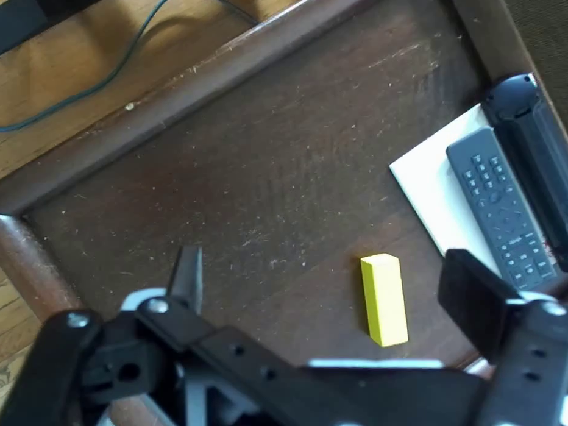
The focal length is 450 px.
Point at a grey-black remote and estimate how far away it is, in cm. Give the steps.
Position in the image: (500, 208)
Opposite edges: (478, 223), (527, 200)
Size in the image = sqrt((527 - 478)^2 + (223 - 200)^2) = 54 px
Actual size: about 4.9 cm
Distance from the camera = focal length * actual size / size in the image = 450 * 4.9 / 54 = 40.8 cm
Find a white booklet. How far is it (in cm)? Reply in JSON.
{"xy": [442, 183], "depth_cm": 44.2}
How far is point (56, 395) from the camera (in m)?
0.08
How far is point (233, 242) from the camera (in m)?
0.42
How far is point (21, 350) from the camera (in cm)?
104.6
